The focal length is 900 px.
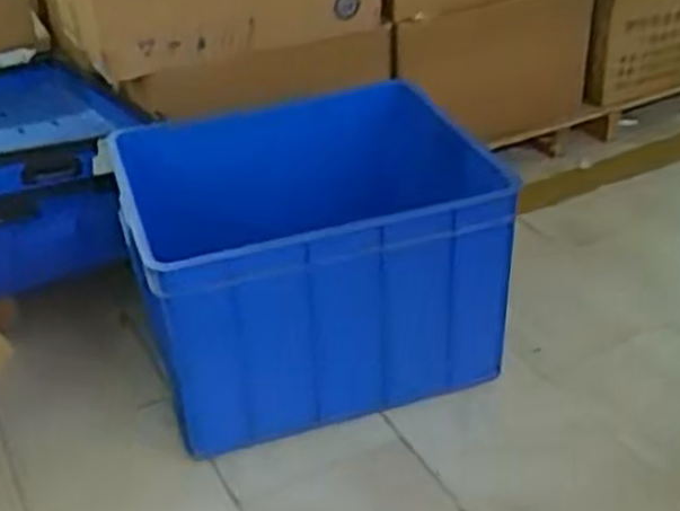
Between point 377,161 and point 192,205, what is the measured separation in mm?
360

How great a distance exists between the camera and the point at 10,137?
201.2 centimetres

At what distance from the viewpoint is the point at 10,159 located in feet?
5.417

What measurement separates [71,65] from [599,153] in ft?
4.674

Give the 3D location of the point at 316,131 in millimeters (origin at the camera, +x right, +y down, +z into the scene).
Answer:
(-46, -238, 1729)

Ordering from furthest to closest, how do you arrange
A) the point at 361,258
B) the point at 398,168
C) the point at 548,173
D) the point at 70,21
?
the point at 548,173
the point at 70,21
the point at 398,168
the point at 361,258

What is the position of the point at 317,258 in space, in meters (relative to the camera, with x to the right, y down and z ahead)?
(-0.035, 0.005, 1.388)

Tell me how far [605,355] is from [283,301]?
722mm

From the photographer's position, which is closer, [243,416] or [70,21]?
[243,416]

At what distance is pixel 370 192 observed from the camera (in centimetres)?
171.8

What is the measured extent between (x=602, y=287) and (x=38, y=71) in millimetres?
1448

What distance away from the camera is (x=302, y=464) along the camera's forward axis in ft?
5.056

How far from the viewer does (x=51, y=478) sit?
4.983 ft

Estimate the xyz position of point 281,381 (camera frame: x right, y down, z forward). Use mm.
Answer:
(-96, 207, 1468)

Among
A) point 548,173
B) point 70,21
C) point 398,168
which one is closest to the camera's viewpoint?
point 398,168

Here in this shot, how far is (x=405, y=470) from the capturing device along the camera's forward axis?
1.495m

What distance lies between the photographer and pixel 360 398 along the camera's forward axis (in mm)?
1516

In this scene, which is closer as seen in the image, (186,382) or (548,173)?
(186,382)

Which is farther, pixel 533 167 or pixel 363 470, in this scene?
pixel 533 167

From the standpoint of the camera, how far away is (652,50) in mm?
2365

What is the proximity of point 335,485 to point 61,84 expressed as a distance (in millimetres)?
1265

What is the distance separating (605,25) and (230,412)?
1437mm

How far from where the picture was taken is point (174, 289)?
52.55 inches
